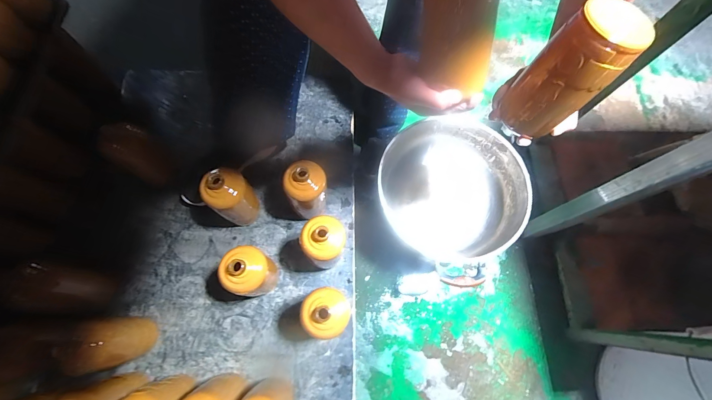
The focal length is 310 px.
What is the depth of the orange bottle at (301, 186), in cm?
65.9
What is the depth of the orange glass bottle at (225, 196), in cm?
64.5
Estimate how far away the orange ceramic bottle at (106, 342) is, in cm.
55.0
